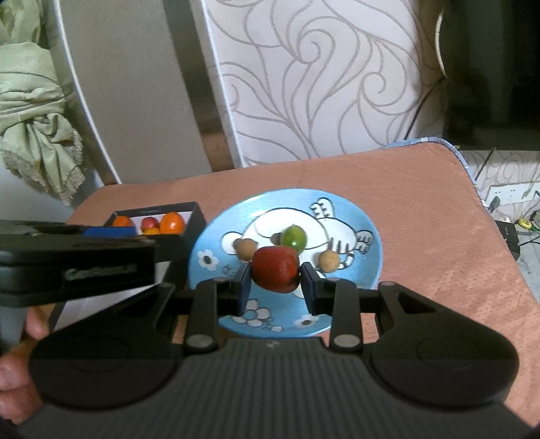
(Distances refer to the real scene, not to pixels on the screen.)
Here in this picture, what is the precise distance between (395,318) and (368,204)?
0.29 meters

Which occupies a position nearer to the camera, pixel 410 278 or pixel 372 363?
pixel 372 363

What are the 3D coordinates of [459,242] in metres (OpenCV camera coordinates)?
(0.231, 0.043, 0.247)

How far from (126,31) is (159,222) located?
396 mm

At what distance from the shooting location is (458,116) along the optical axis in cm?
38.7

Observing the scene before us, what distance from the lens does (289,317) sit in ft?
0.73

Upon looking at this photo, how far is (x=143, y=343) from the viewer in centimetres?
5.0

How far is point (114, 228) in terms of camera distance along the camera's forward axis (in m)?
0.17

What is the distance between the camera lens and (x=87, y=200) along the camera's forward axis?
1.734 ft

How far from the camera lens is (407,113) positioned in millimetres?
483

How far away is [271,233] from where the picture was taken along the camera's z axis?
0.32m

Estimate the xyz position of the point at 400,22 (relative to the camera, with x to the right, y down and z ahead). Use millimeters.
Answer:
(257, -376, 356)

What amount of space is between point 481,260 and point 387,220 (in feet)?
0.46

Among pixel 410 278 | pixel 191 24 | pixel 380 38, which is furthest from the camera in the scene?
pixel 380 38

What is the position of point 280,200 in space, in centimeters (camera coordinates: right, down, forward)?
(0.9, -1.0, 33.7)

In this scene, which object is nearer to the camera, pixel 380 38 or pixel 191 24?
pixel 191 24

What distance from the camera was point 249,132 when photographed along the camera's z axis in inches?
21.53

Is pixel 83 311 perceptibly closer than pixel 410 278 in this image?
No

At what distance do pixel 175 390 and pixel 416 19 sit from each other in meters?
0.61

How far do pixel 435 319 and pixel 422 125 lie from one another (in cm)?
57.0

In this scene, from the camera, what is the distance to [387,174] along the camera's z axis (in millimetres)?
384

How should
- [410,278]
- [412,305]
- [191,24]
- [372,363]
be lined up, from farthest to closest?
[191,24] → [410,278] → [412,305] → [372,363]

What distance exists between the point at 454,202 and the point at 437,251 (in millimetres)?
113
